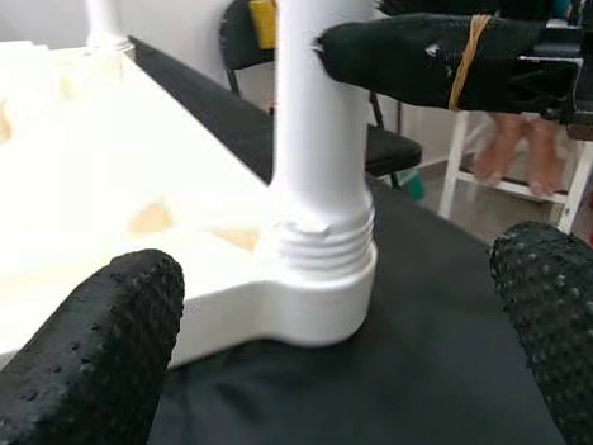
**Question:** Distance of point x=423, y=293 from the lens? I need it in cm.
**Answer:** 24.8 cm

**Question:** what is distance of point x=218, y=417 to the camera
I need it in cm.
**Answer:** 19.6 cm

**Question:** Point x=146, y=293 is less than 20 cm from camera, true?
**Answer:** yes

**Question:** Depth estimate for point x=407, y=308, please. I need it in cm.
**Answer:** 24.0 cm

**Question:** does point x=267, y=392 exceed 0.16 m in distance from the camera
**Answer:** yes

